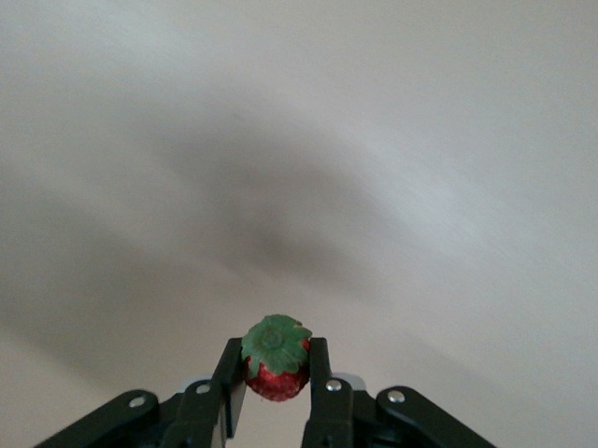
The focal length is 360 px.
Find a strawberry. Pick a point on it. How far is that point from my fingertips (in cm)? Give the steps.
Where the fingertips would meet: pixel (277, 356), depth ≈ 16.4 cm
Strawberry: pixel (275, 350), depth ≈ 14.1 cm
Forward = object depth - fingertip depth = 14.1 - 16.4 = -2.3 cm
Right of the fingertips ≈ 0.1 cm
Down from the fingertips ≈ -1.1 cm
Straight-line distance = √(forward² + right² + down²) = √((-2.3)² + 0.1² + (-1.1)²) = 2.6 cm
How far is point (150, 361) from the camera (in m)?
0.295
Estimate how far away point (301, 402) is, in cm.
28.4
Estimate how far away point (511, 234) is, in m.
0.245
